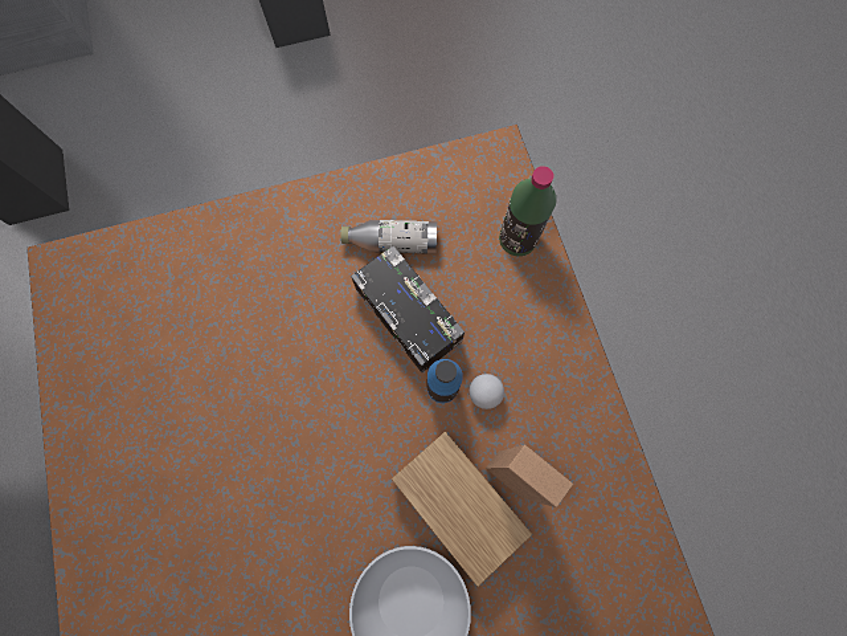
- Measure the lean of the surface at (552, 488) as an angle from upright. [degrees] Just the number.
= 90
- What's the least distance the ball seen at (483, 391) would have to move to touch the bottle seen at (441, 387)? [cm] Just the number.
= 1.7
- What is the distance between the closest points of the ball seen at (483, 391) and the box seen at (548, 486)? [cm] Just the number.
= 6.8
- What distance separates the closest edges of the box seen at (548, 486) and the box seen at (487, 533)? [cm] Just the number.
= 1.6
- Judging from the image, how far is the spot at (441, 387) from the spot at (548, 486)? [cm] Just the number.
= 21.7
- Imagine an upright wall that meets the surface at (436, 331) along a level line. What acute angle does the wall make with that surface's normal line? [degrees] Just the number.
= 0
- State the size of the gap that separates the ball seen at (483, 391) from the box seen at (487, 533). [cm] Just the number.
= 6.8
